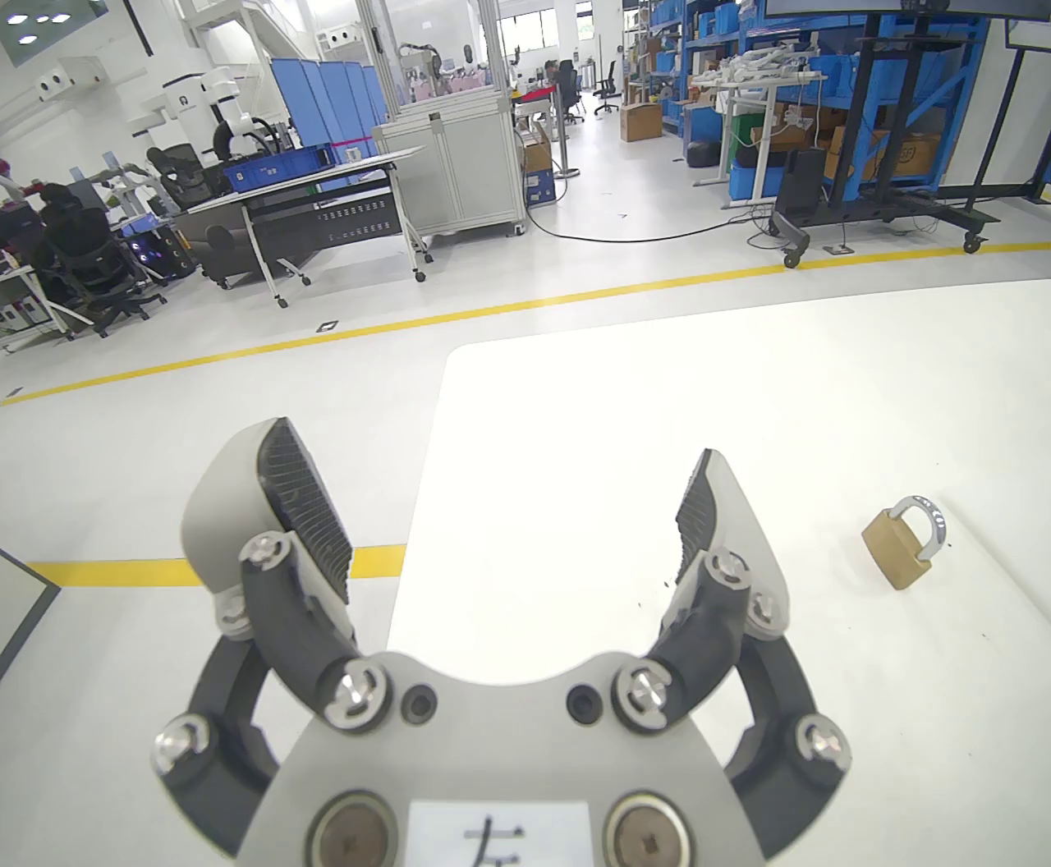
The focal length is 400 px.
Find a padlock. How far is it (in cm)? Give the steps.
Pixel: (905, 548)
Edge pixels: (886, 509), (930, 568)
Size in the image = sqrt((930 - 886)**2 + (568 - 509)**2) = 74 px
Actual size ~ 4.3 cm
Depth = focal length * actual size / size in the image = 400 * 4.3 / 74 = 23.2 cm
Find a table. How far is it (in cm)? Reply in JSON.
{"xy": [575, 396], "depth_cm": 43.8}
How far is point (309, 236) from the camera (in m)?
2.71
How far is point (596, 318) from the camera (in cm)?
194.4
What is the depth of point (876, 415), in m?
0.35
